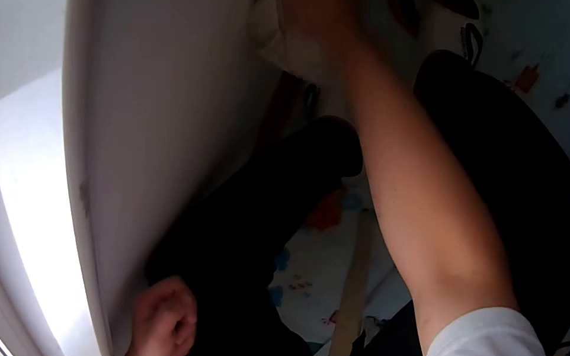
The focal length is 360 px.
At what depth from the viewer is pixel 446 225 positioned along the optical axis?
0.778 ft

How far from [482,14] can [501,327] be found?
1.867ft

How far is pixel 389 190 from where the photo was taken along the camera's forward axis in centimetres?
27.3

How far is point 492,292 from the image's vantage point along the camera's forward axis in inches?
8.15

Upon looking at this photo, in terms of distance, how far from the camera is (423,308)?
24.2 centimetres

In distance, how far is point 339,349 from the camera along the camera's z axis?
53.7 cm

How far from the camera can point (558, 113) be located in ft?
1.814

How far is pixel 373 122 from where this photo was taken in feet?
0.901

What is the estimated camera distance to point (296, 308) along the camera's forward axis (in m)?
1.063

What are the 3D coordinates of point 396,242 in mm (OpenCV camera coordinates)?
(88, 49, 273)

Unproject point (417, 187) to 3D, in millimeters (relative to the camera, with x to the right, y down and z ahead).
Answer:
(96, 4, 251)

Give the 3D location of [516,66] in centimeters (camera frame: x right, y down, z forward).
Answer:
(41.8, -22.8, 54.8)

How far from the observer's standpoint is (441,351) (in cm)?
18.9
